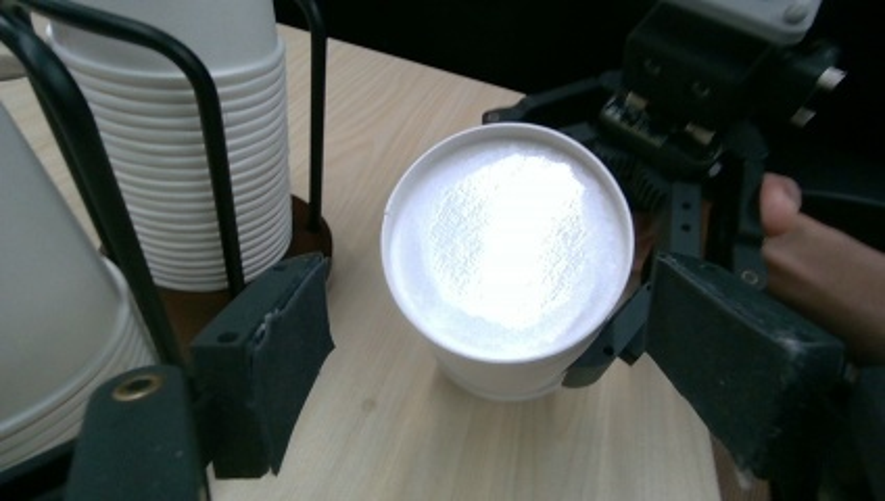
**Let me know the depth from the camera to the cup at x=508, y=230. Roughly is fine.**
10 centimetres

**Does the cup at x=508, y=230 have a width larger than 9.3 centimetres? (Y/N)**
N

